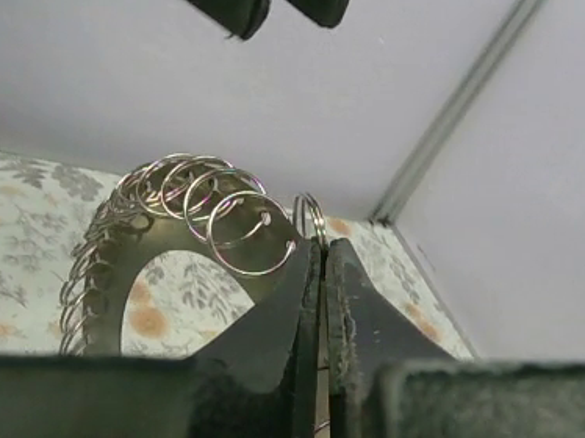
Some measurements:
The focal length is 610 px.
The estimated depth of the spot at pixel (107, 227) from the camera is 19.2 cm.
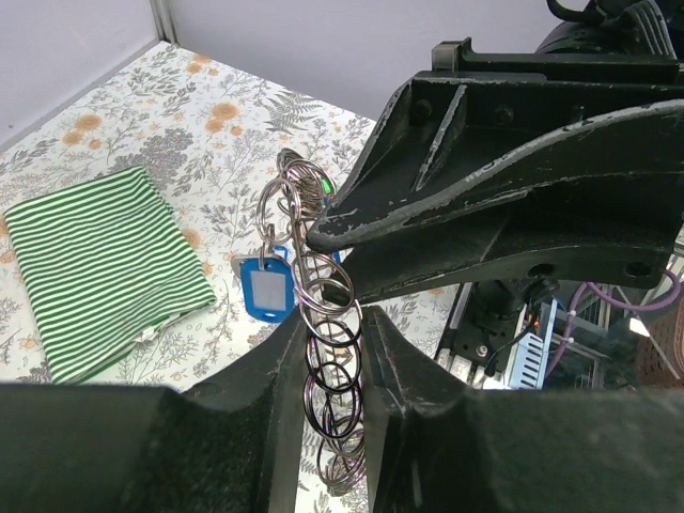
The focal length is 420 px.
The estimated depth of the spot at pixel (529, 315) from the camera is 56.1 cm.
